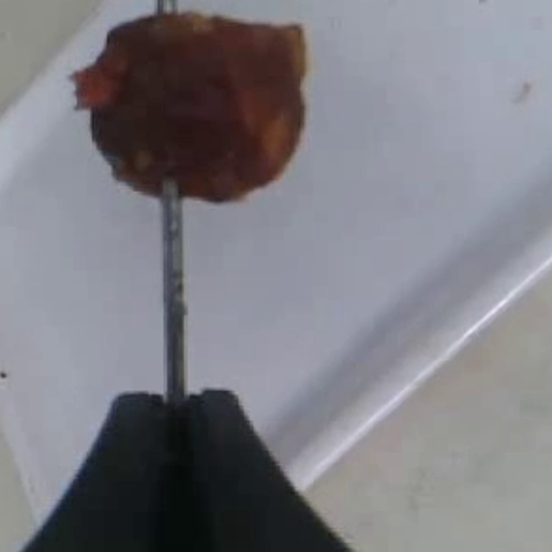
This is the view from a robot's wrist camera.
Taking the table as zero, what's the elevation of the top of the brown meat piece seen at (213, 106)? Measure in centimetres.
around 14.2 centimetres
